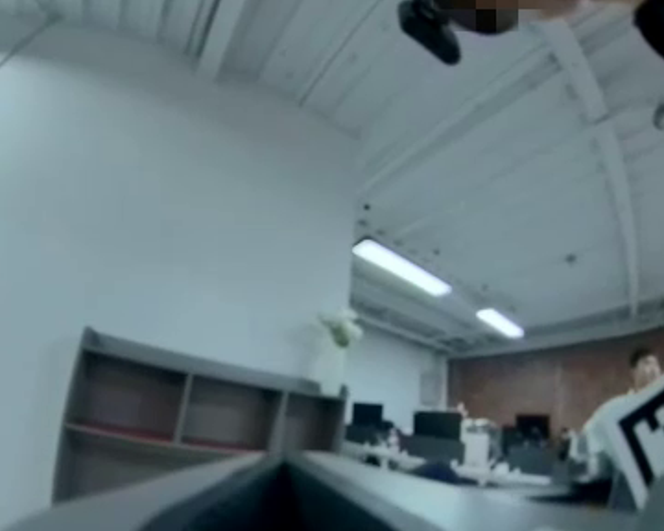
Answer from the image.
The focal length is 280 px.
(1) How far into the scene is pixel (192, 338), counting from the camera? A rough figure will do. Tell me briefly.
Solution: That's 80 cm.
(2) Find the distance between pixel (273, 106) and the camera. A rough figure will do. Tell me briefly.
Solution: That's 147 cm.
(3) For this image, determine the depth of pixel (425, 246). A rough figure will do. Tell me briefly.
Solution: Close to 294 cm.
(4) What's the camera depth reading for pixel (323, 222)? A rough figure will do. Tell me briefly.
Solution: Estimated at 136 cm.
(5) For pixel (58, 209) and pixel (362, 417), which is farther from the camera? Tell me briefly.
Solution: Pixel (362, 417) is further away.
